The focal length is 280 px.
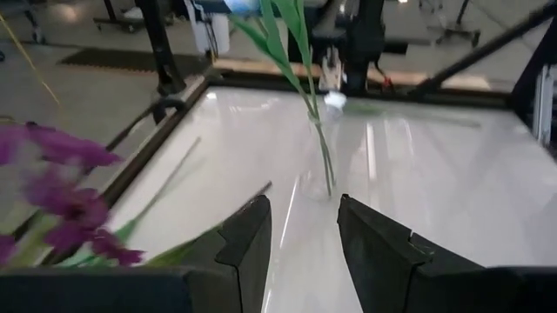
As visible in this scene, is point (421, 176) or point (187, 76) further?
point (187, 76)

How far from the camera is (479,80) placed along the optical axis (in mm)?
722

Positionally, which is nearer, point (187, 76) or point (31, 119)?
point (31, 119)

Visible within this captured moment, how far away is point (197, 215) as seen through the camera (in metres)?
0.420

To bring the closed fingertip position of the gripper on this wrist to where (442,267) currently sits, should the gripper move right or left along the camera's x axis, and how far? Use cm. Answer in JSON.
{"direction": "right", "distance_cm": 2.3}

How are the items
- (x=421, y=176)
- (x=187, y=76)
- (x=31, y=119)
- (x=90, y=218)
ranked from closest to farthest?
(x=90, y=218)
(x=421, y=176)
(x=31, y=119)
(x=187, y=76)

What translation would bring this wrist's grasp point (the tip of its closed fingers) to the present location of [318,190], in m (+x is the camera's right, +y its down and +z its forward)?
(0.051, 0.032, 0.346)

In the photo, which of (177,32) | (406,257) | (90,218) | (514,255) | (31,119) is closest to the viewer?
(406,257)

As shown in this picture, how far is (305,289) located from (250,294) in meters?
0.297

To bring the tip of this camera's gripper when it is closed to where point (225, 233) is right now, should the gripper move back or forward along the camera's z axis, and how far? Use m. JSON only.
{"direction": "back", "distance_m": 0.036}

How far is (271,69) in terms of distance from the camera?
77.2 centimetres

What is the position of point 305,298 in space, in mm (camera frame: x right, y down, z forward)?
(29, 163, 328)

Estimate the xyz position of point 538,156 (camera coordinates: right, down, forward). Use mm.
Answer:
(479, -4, 519)

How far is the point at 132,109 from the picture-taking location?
2.251 metres

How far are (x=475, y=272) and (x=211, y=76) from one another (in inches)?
30.23

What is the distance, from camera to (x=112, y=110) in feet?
7.384

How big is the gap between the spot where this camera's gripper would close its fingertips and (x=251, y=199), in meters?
0.338

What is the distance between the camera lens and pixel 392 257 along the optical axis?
6.5 centimetres

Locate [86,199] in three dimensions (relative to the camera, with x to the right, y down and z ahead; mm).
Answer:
(-95, 20, 137)

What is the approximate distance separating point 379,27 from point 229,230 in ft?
1.984

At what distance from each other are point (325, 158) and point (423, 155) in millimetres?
220

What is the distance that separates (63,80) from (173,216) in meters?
3.035

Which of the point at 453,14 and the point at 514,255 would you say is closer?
the point at 514,255

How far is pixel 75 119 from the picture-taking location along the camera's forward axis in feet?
7.068

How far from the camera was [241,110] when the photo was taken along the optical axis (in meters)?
0.638

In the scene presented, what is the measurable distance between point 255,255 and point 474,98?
75.8cm

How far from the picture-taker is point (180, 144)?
0.548 m
